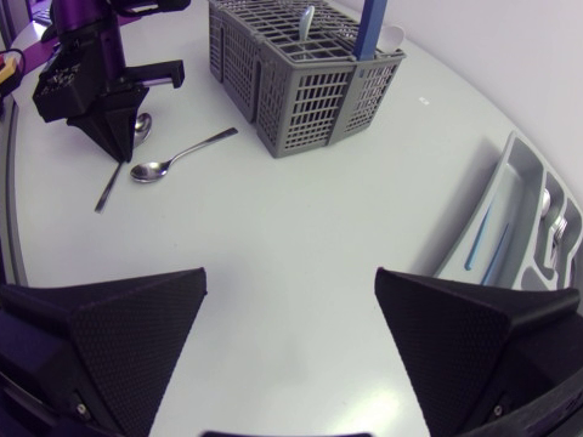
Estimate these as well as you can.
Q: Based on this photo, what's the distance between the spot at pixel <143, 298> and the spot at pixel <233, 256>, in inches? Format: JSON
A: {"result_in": 6.7}
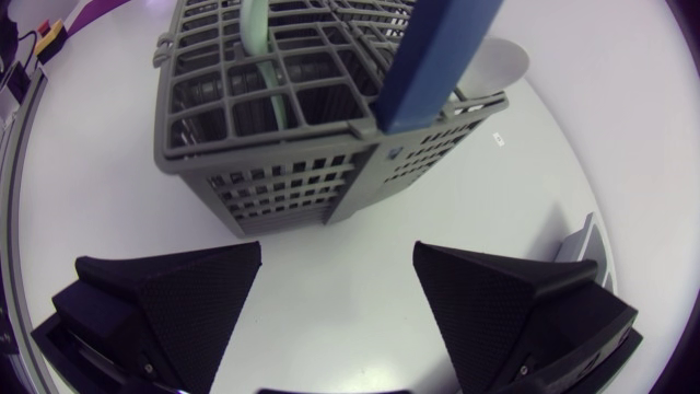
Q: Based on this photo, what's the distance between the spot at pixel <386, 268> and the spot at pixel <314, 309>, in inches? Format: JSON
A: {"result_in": 2.4}
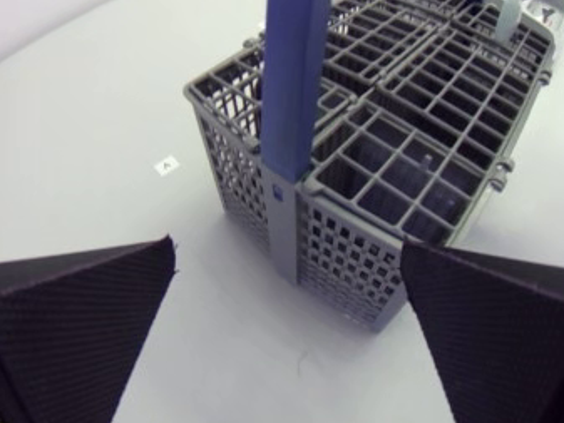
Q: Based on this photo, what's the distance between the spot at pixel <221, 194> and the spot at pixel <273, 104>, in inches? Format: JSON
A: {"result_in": 5.3}
